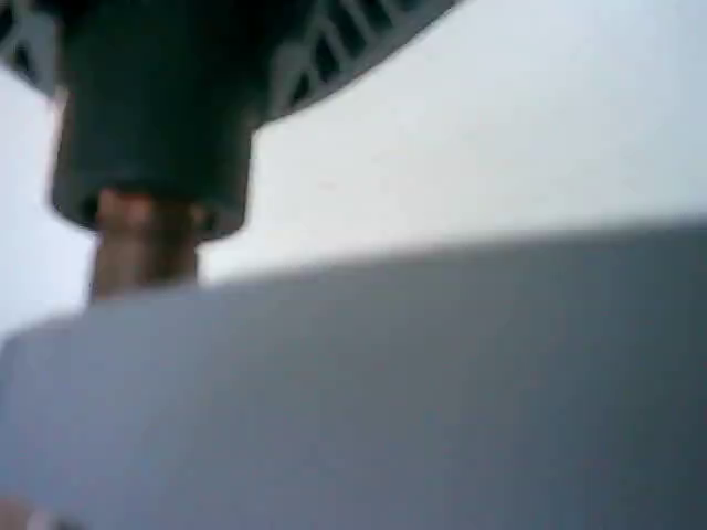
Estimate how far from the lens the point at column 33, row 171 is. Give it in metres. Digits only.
0.347
